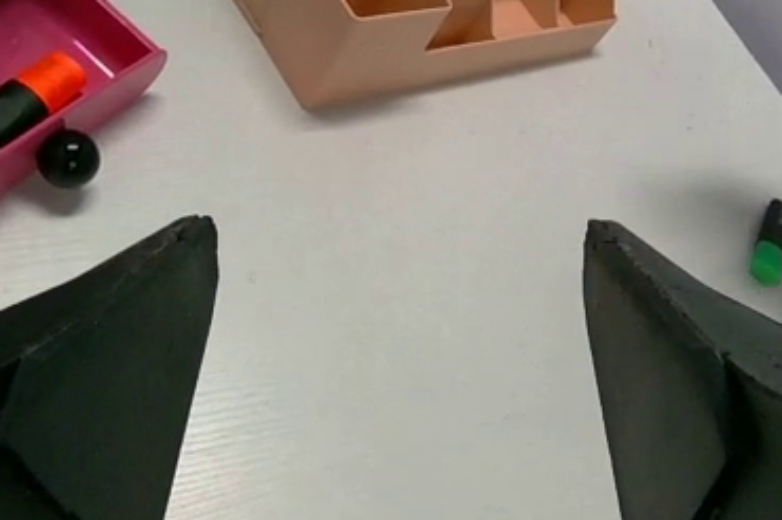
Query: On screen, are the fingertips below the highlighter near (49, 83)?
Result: Yes
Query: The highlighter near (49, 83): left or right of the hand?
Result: Left
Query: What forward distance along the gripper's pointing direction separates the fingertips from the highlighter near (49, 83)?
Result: 21.8 centimetres
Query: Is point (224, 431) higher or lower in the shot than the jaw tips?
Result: Lower
